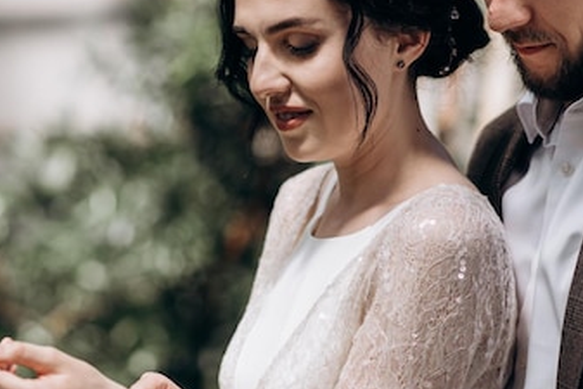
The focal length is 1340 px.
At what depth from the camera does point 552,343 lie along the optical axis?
84.5 inches

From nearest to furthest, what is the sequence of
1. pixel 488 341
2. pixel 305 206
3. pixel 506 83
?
pixel 488 341
pixel 305 206
pixel 506 83

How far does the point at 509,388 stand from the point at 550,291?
19cm

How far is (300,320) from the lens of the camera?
2.29 meters

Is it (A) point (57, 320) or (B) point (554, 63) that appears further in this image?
(A) point (57, 320)

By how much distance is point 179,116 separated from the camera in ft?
18.6

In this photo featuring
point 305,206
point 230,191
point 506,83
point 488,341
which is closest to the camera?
point 488,341

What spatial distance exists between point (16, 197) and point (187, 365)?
3.68 feet

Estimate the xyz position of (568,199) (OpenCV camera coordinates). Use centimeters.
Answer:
(45, 1, 218)

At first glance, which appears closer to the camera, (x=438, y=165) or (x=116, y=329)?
(x=438, y=165)

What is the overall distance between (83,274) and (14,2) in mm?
2128

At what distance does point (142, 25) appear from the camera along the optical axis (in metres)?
6.05

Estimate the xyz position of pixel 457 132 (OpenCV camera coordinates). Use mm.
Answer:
(594, -223, 4794)

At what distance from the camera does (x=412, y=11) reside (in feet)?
7.34

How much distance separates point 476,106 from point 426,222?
113 inches

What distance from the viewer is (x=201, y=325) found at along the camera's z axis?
562 cm

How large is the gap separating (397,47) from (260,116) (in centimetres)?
47

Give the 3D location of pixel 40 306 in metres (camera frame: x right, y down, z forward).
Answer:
(-1.08, 0.48, 5.76)

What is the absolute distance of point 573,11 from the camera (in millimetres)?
2071

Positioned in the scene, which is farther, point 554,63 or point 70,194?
point 70,194

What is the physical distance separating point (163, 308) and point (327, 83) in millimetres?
3519

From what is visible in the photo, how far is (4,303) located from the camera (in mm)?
5938

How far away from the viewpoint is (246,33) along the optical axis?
2257 millimetres
